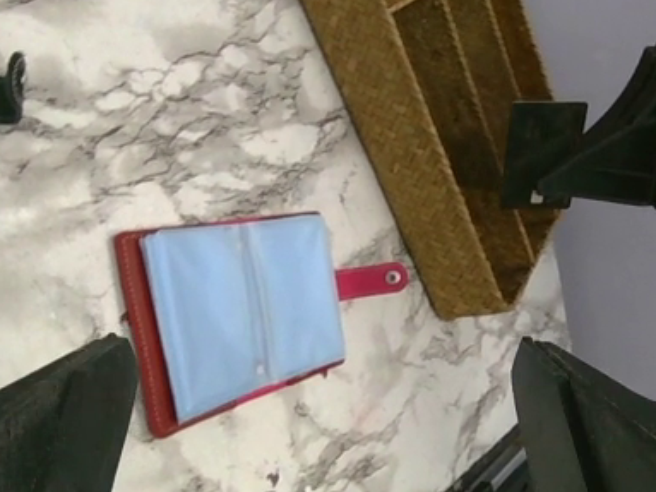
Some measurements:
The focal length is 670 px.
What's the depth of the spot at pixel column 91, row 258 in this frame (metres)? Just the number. 0.324
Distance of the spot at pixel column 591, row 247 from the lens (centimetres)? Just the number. 80.2
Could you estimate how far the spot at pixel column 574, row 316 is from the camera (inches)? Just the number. 32.6
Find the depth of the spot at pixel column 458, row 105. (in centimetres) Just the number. 54.0
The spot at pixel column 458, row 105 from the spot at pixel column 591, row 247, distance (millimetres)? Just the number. 358
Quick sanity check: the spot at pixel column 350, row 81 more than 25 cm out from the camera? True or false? true
